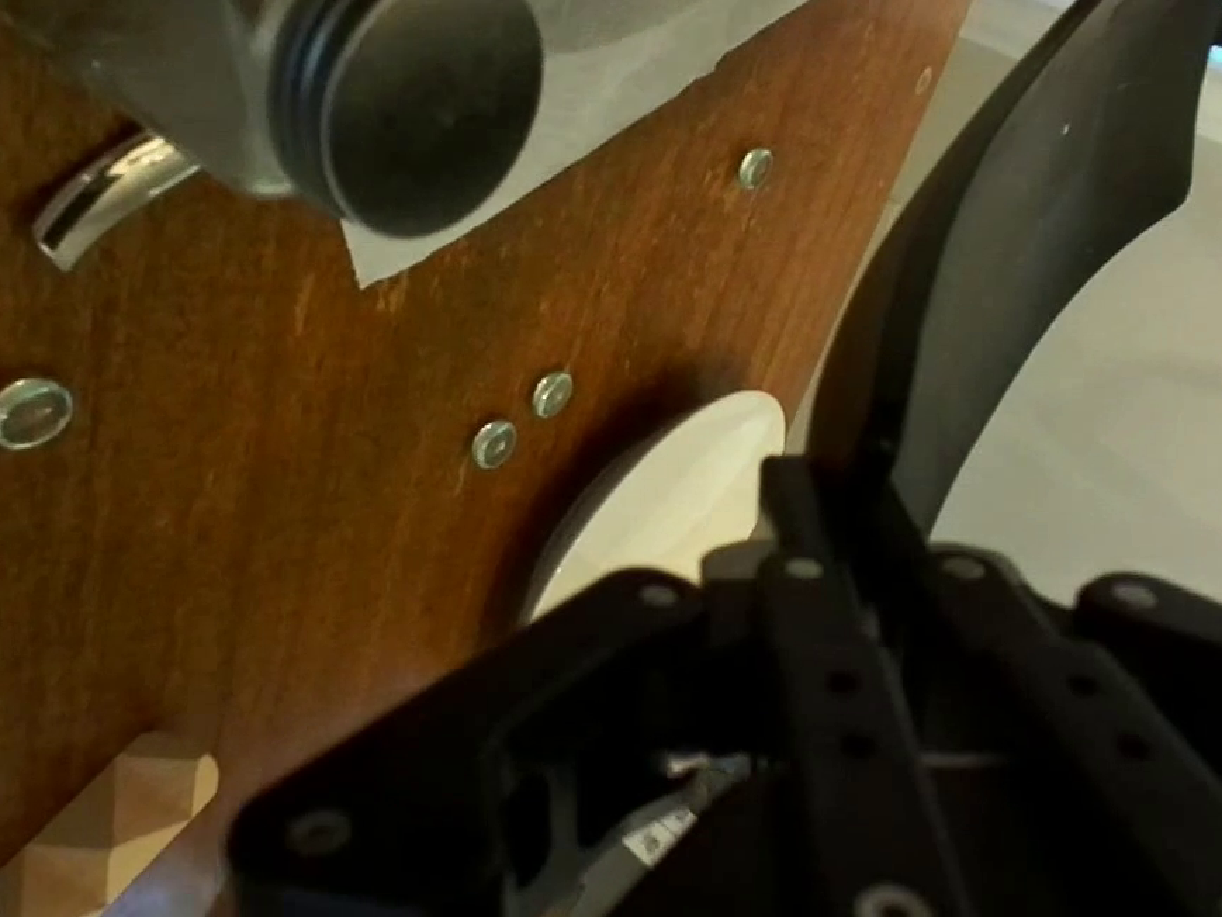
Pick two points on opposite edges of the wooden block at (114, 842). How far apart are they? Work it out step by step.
Real size ≈ 3.2 cm
Endpoints: (73, 799), (142, 870)
Size in the image = √((142 − 73)² + (870 − 799)²) = 99 px
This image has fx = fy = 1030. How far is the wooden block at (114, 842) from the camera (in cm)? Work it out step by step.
Distance from the camera = focal length × real size ÷ size in the image = 1030 × 3.2 ÷ 99 = 33.3 cm
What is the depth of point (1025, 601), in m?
0.121
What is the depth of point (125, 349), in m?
0.256
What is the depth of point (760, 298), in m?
0.530
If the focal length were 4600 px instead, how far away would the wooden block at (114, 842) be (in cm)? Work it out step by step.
Distance from the camera = focal length × real size ÷ size in the image = 4600 × 3.2 ÷ 99 = 148.7 cm
